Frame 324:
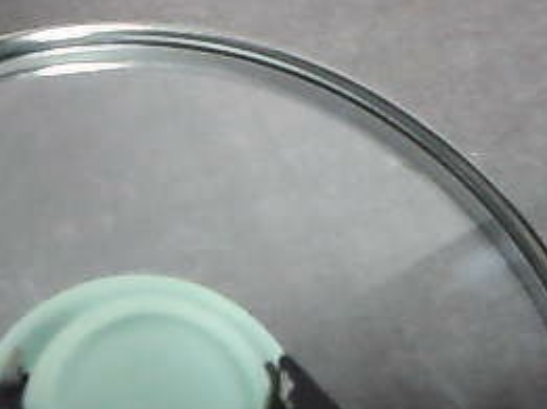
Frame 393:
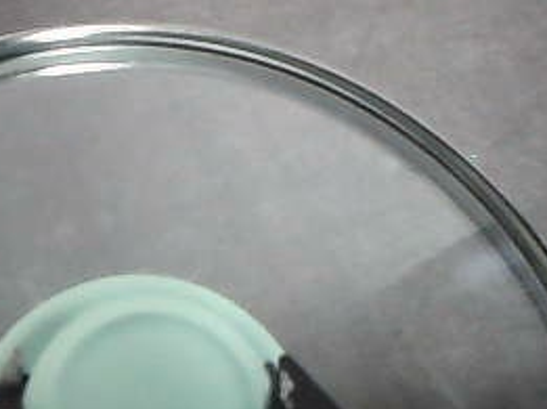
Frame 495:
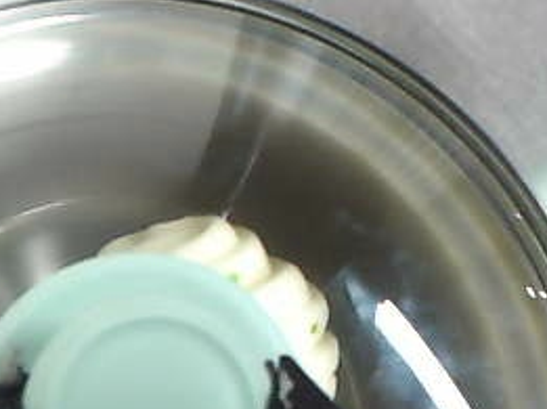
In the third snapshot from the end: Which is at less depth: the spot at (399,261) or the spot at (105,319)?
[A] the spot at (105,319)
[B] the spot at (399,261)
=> A
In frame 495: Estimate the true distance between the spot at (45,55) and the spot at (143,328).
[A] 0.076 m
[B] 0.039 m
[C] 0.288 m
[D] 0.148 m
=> A
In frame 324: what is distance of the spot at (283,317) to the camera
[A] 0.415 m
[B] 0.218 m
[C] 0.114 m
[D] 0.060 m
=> A
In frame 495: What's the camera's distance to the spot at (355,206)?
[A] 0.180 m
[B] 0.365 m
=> A
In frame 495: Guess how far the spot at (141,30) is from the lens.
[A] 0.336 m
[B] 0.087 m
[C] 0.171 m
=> C
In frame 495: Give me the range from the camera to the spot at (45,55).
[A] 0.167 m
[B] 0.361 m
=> A
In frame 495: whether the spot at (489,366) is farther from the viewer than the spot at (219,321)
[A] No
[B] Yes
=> B
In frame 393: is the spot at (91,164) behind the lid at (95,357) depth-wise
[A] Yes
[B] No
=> A
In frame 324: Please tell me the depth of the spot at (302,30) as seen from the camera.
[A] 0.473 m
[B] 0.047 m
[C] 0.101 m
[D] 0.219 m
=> A
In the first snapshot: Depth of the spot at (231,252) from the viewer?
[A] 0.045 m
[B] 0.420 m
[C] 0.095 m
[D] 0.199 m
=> B
